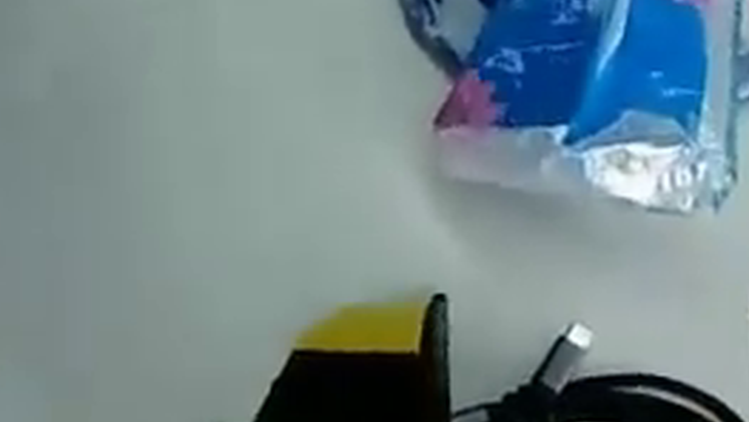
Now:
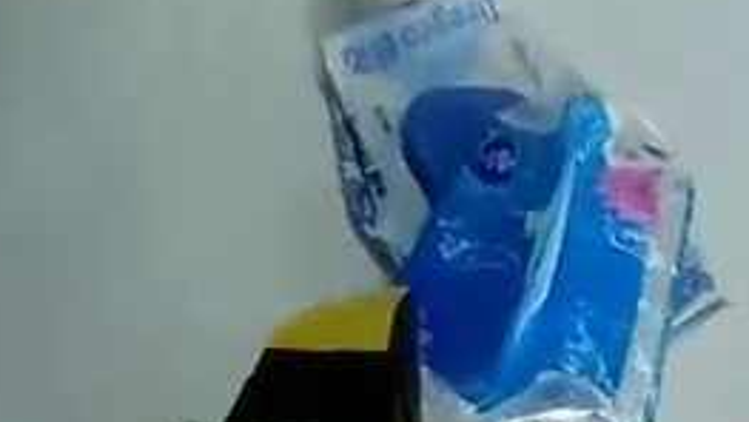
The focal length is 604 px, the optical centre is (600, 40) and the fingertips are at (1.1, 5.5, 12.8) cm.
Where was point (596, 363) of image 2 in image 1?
[675, 108]
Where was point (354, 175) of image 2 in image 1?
out of view
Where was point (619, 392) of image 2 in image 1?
[700, 135]
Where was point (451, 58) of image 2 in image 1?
out of view
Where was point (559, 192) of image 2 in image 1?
out of view
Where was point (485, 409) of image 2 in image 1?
[573, 140]
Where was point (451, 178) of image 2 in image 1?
out of view
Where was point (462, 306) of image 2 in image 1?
[535, 71]
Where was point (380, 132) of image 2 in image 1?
out of view
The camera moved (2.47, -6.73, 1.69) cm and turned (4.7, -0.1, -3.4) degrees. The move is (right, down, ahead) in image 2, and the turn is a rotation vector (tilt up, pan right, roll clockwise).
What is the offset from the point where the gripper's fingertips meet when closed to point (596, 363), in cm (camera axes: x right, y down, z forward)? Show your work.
In image 1: (675, 108)
Lens distortion: too large to triangulate
Depth by eye ≈ 18.0 cm
Right of the camera ≈ -0.1 cm
Down from the camera ≈ 10.7 cm
From the fingertips = (right, down, depth) - fingertips = (-0.1, 10.7, 18.0) - (1.1, 5.5, 12.8) = (-1.2, 5.2, 5.2) cm
Between the fingers? no
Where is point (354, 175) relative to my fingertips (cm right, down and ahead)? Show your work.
In image 1: out of view, so can't triangulate
Depth by eye ≈ 24.7 cm
Right of the camera ≈ -10.9 cm
Down from the camera ≈ 6.0 cm
From the fingertips = (right, down, depth) - fingertips = (-10.9, 6.0, 24.7) - (1.1, 5.5, 12.8) = (-12.0, 0.5, 11.9) cm
Between the fingers? no
